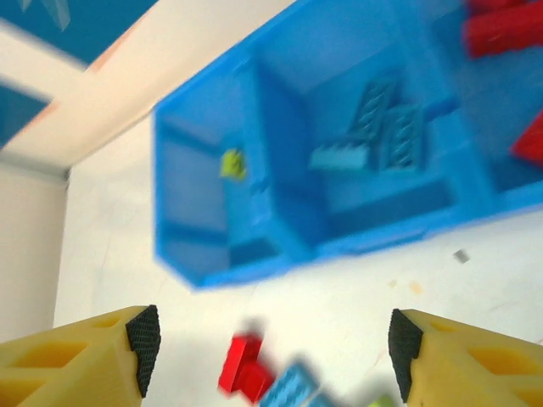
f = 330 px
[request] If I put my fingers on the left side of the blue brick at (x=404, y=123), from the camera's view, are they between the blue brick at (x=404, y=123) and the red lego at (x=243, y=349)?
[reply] yes
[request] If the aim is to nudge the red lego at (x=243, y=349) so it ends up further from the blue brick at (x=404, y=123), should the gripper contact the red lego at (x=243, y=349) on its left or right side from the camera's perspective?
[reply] right
